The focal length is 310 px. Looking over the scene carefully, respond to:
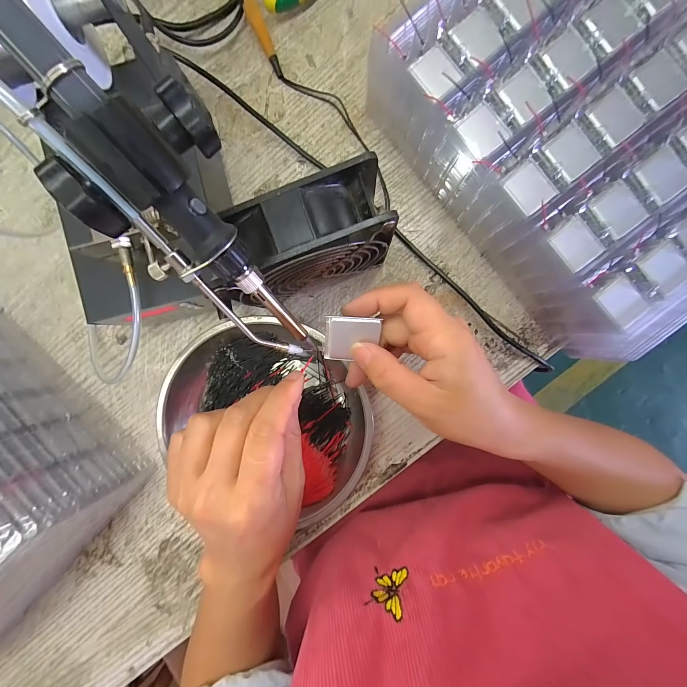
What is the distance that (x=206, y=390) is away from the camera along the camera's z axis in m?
0.30

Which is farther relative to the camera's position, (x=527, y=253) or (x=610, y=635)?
(x=527, y=253)

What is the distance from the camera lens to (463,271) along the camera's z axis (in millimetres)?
290

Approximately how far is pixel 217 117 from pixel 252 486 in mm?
330

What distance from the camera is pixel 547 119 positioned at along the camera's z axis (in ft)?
0.73

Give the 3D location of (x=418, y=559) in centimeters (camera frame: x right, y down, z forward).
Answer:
(5.6, 16.2, 22.9)

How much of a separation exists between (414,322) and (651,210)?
0.21 meters

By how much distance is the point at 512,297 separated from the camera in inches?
11.32

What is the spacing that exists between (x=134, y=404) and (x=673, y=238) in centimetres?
48.0

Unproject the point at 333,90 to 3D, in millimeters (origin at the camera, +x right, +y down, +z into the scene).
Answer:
(-10, -238, 288)

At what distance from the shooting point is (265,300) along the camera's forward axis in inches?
6.42

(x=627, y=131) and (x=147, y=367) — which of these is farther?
(x=147, y=367)

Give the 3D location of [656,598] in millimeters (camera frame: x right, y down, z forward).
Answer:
(176, 143, 172)

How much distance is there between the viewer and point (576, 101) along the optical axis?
223 millimetres

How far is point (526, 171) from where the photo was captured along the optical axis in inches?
9.03

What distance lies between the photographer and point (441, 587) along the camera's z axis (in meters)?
0.21

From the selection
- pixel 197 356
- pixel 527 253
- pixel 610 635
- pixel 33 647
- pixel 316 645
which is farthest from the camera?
pixel 33 647

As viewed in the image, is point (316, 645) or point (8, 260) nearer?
point (316, 645)

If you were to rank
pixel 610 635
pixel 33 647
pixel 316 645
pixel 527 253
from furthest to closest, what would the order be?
pixel 33 647 > pixel 527 253 > pixel 316 645 > pixel 610 635

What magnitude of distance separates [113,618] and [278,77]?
1.846ft

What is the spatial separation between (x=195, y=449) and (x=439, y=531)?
0.20 meters

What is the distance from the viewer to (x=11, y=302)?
0.31m

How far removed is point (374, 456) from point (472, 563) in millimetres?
112
